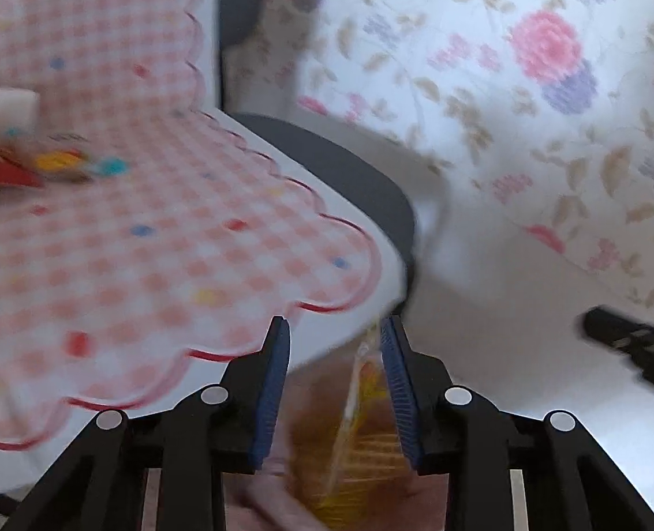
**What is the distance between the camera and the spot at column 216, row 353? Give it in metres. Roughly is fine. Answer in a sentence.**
The depth of the spot at column 216, row 353 is 0.19m.

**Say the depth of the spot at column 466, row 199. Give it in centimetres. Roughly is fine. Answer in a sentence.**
Relative to the camera, the spot at column 466, row 199 sits at a depth of 55cm.

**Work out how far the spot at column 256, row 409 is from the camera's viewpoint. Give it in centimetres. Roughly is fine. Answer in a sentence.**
The estimated depth of the spot at column 256, row 409 from the camera is 8cm.

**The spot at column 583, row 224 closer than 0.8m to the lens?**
Yes

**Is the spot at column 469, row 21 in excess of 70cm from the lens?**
No

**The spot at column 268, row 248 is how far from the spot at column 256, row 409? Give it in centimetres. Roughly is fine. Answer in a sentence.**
As the crow flies, the spot at column 256, row 409 to the spot at column 268, row 248 is 18cm.

